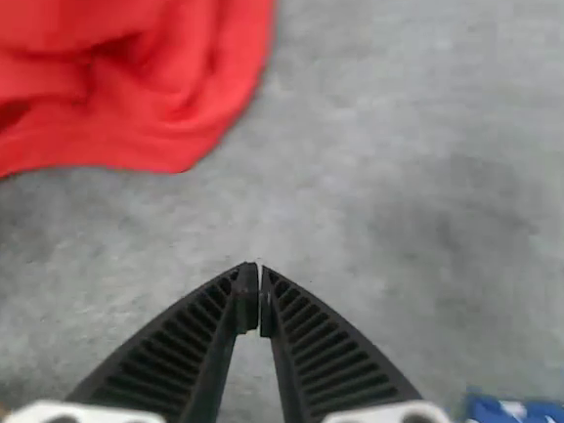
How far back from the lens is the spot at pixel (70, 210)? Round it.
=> roughly 0.26 m
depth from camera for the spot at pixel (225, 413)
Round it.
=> roughly 0.28 m
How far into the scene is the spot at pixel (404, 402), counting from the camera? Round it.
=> roughly 0.08 m
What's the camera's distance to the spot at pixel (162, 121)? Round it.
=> roughly 0.25 m
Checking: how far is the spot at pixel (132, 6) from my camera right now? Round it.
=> roughly 0.24 m
